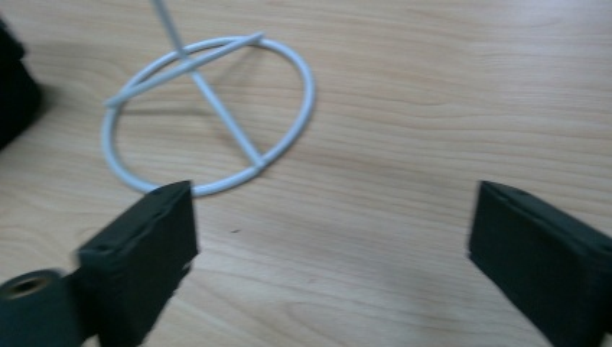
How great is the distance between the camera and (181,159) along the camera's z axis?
0.594 ft

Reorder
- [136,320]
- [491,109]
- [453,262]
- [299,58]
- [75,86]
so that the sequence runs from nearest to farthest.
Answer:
[136,320] → [453,262] → [491,109] → [299,58] → [75,86]

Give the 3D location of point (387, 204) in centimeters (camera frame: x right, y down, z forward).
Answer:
(3.9, 1.5, 14.9)

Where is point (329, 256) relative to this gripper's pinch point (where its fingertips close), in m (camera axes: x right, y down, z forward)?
(0.002, 0.030, 0.027)

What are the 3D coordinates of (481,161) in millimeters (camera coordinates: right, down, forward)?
(88, -6, 156)

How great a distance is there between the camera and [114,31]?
0.895ft

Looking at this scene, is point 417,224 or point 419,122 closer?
point 417,224

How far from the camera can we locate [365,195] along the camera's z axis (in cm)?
15.3

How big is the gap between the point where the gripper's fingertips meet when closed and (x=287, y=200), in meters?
0.049

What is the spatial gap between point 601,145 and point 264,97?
0.181 m

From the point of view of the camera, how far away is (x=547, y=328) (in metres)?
0.066

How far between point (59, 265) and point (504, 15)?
30.9 cm

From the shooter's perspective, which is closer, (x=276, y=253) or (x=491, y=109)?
(x=276, y=253)

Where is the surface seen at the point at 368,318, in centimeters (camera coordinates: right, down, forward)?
(2.5, 5.7, 12.3)

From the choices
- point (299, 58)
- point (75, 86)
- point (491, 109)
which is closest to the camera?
point (491, 109)

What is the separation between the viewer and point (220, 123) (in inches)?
7.61

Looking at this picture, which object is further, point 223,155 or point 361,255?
point 223,155

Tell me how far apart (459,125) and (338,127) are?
0.066 m

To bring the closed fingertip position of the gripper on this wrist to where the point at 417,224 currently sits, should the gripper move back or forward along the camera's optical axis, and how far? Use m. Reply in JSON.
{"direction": "forward", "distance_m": 0.030}

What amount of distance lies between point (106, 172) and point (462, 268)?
0.635ft

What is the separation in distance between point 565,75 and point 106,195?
10.63 inches

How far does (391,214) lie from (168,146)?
13.4 centimetres

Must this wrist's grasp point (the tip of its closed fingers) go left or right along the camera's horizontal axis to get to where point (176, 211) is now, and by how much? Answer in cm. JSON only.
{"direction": "left", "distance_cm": 4.1}

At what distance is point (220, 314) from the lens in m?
0.131

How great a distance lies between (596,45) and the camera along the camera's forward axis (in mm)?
190

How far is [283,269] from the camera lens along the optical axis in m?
0.138

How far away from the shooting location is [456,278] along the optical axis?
0.418ft
